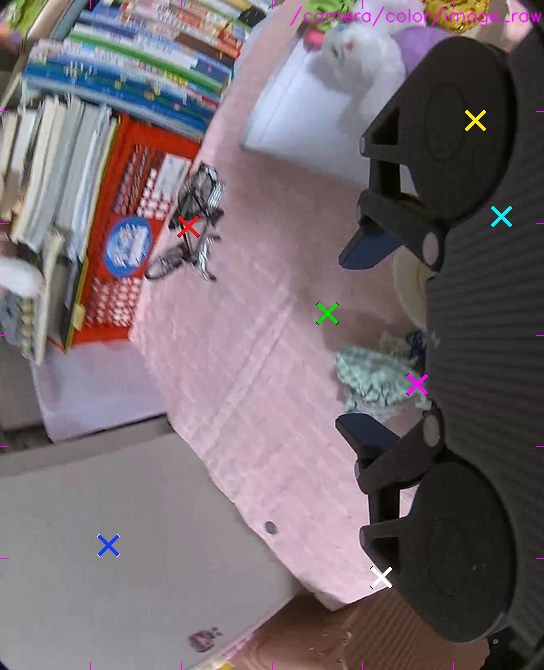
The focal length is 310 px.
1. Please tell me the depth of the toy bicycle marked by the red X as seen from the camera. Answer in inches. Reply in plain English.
Around 16.0 inches.
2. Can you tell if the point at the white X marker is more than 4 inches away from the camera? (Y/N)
Y
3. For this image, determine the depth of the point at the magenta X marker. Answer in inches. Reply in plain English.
It's 7.5 inches away.
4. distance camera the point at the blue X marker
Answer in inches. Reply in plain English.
Maybe 10.7 inches.
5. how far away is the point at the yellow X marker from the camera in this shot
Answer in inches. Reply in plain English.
Depth: 1.4 inches.
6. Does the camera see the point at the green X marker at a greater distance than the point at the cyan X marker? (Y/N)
Y
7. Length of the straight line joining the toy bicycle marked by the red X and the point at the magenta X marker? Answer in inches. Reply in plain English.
Roughly 13.9 inches.
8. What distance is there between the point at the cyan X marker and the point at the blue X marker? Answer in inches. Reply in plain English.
That's roughly 16.3 inches.
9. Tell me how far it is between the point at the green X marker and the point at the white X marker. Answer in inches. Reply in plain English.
~12.0 inches
